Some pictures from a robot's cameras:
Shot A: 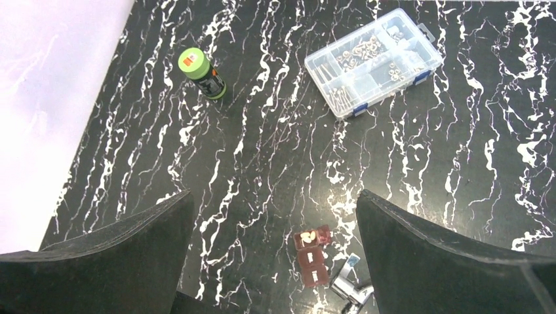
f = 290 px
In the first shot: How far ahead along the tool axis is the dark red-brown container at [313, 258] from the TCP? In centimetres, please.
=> Around 8.7 centimetres
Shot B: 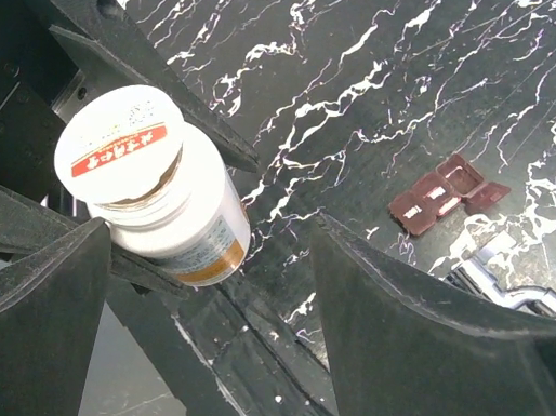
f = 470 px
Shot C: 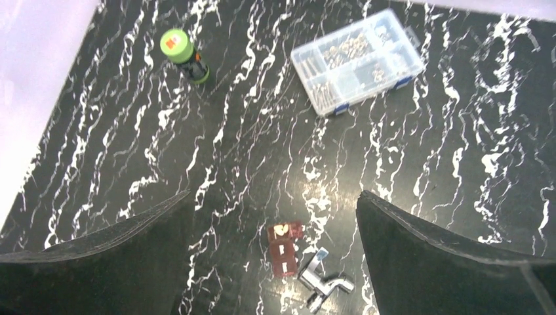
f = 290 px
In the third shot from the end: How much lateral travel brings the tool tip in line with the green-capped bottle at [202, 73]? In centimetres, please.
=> Left: 12.9 centimetres
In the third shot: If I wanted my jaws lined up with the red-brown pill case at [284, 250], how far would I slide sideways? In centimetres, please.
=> Right: 1.3 centimetres
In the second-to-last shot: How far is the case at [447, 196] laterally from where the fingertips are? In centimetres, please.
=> Right: 22.7 centimetres
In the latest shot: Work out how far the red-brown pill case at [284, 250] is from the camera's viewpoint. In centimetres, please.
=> Around 47.1 centimetres
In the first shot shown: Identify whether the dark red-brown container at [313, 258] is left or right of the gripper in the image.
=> Right
